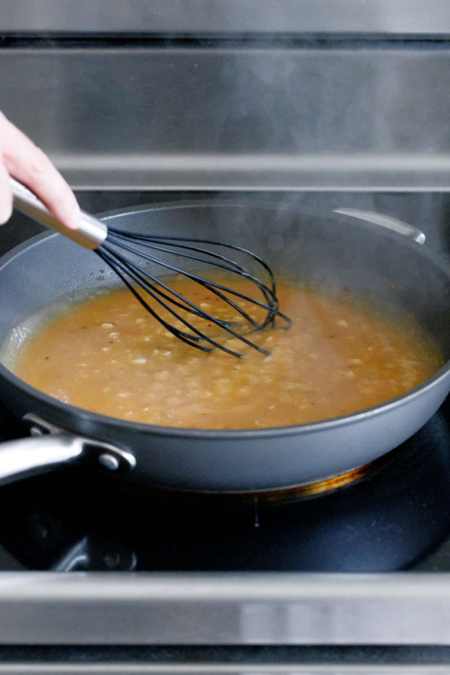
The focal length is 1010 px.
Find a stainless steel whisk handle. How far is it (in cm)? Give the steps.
Pixel: (44, 217)
Edge pixels: (13, 194), (103, 241)
Apparent size = √((103 − 13)² + (241 − 194)²) = 102 px
True size ≈ 5.5 cm
Distance from the camera = focal length × true size ÷ apparent size = 1010 × 5.5 ÷ 102 = 54.5 cm
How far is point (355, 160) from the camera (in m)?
0.745
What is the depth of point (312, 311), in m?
0.713
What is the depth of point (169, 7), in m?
0.685
